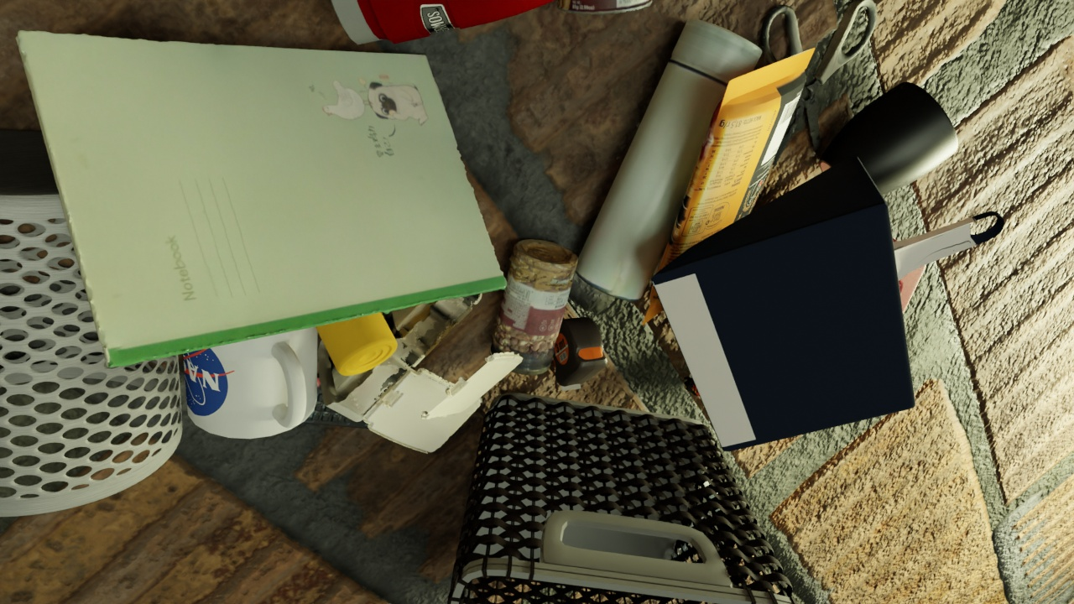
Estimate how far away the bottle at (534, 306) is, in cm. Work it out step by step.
Edge pixels: (548, 241), (518, 373)
True size across the line of sight ≈ 11.7 cm
Size in pixels = √((548 - 518)² + (373 - 241)²) = 135 px
Focal length ≈ 770 px
Distance from the camera = focal length · true size / size in pixels = 770 · 11.7 / 135 = 66.7 cm
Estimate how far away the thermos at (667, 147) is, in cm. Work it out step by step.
Edge pixels: (728, 30), (589, 310)
True size across the line of sight ≈ 26.2 cm
Size in pixels = √((728 - 589)² + (310 - 30)²) = 313 px
Distance from the camera = focal length · true size / size in pixels = 770 · 26.2 / 313 = 64.5 cm
